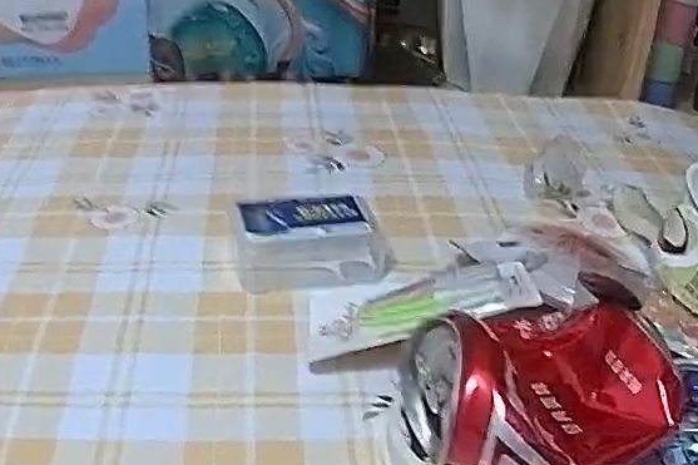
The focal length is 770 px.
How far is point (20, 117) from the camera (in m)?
0.564
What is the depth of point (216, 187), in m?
0.485
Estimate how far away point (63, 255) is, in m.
0.417
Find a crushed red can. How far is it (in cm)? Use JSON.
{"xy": [523, 394], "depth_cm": 25.6}
